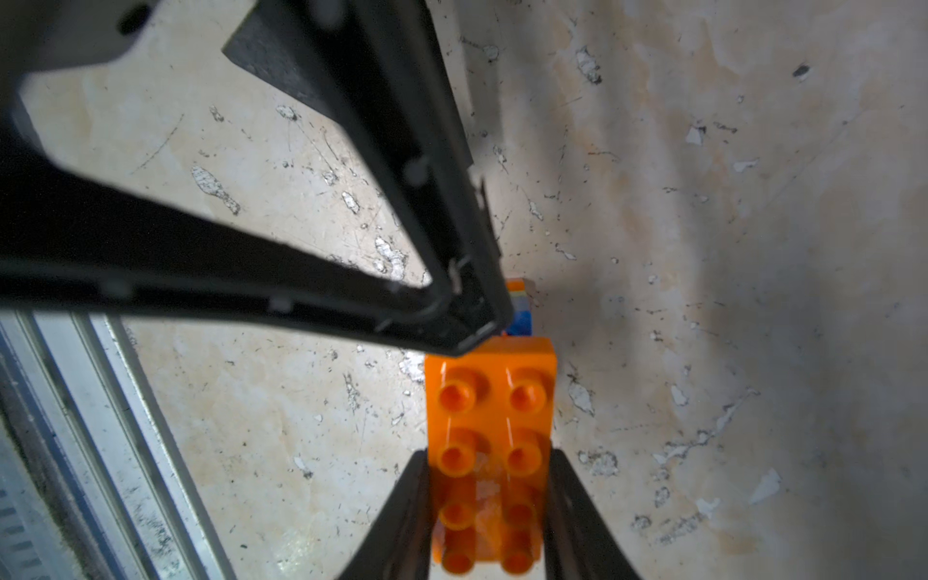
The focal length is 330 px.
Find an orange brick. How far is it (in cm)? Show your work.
Pixel: (491, 389)
Edge pixels: (428, 455), (549, 455)
Size in pixels = 549 - 428 = 121 px
True size ~ 3.0 cm
Distance = focal length * true size / size in pixels = 330 * 3.0 / 121 = 8.2 cm
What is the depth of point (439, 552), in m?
0.087
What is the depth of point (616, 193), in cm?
14.4
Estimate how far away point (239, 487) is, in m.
0.185
